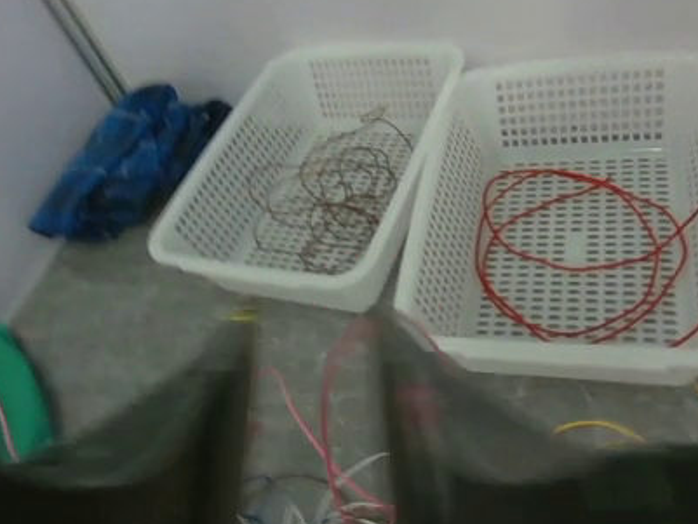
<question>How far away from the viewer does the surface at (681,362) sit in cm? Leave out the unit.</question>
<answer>46.8</answer>
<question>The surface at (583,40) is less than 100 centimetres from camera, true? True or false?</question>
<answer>true</answer>
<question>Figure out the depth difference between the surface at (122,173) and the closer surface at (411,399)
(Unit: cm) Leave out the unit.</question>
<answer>76.4</answer>
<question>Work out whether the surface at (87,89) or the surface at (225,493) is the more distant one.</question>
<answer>surface at (87,89)</answer>
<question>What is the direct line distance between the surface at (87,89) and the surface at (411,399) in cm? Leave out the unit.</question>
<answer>103.5</answer>
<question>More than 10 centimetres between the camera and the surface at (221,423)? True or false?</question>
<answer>false</answer>
